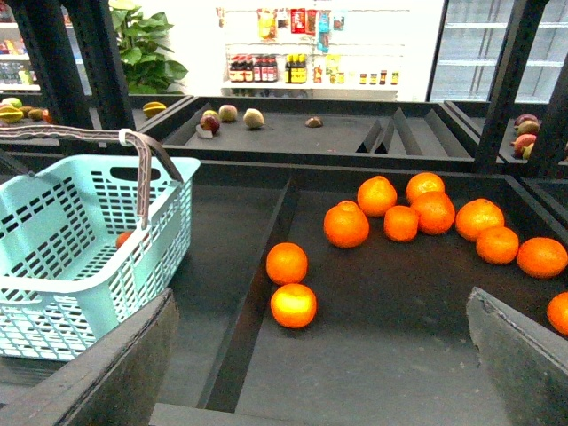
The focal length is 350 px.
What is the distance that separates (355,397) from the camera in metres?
0.487

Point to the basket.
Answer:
[80, 275]

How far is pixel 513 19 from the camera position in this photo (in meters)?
0.774

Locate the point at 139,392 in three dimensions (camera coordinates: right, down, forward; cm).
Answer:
(-3.3, 4.0, 8.0)

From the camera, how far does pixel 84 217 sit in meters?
0.728

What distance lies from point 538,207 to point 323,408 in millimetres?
655

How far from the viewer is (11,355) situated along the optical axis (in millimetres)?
489

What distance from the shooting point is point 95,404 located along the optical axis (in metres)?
0.066

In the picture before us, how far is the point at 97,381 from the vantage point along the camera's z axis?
6.7 centimetres

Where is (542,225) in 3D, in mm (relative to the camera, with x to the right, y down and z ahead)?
(541, 18, 733)

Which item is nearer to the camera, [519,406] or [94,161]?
[519,406]

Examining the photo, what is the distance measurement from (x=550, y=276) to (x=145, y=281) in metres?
0.711

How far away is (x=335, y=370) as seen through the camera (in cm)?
52.4

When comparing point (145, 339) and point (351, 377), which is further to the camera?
point (351, 377)

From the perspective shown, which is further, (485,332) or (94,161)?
(94,161)

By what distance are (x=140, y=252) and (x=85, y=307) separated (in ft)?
0.341

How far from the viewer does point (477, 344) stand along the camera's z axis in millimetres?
94

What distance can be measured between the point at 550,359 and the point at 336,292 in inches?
23.86
